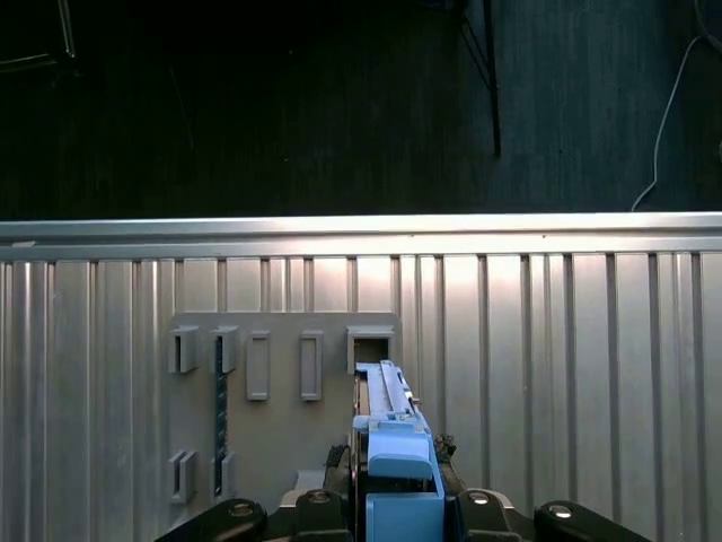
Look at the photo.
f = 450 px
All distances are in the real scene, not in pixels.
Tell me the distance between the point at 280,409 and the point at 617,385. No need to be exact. roughly 0.31 m
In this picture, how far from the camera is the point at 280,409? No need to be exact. roughly 0.39 m
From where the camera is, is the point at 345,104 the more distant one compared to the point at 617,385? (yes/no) yes
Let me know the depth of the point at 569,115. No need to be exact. roughly 1.20 m
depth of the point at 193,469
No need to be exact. roughly 0.39 m
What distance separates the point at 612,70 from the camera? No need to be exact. roughly 1.20 m
